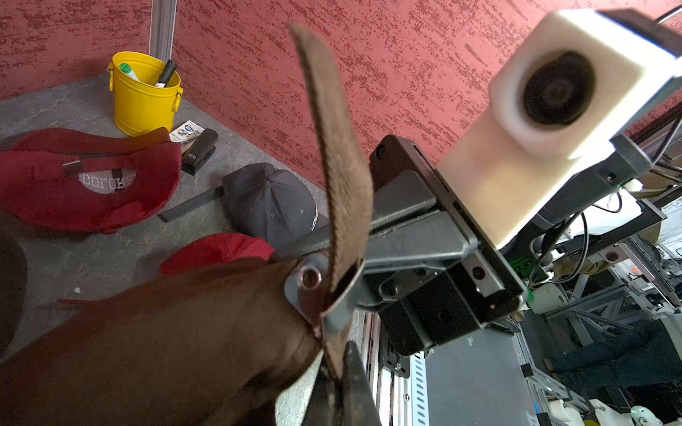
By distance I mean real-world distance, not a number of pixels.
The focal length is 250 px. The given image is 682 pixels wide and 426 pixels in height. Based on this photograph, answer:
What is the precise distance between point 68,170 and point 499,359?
0.989 metres

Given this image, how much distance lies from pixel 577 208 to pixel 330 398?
0.599 ft

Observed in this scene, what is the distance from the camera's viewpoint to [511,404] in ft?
2.003

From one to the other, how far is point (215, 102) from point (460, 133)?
64.7 centimetres

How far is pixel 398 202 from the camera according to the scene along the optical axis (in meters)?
0.108

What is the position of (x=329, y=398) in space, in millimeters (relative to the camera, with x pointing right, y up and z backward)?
(-3, -47, -68)

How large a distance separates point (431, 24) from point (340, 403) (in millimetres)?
618

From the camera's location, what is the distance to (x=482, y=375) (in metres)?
0.616

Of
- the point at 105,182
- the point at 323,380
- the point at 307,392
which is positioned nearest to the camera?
the point at 323,380

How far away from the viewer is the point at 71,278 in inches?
12.46

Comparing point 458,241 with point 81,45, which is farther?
point 81,45

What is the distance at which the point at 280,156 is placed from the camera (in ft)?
2.435

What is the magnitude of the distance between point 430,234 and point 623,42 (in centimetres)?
7.4

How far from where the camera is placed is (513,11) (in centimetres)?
47.0

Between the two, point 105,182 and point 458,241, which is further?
point 105,182

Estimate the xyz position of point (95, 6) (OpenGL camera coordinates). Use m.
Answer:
(-0.437, 0.344, -0.444)

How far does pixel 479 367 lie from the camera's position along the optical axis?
62.9 centimetres

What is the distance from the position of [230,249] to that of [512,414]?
2.416 feet

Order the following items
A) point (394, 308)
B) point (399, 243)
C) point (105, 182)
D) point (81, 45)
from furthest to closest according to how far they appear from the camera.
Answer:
1. point (81, 45)
2. point (105, 182)
3. point (394, 308)
4. point (399, 243)

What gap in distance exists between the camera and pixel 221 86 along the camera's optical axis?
657 millimetres

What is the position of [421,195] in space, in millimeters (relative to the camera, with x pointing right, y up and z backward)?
(36, 7, -113)

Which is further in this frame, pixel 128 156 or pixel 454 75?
pixel 454 75

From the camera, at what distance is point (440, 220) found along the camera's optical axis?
0.362 ft
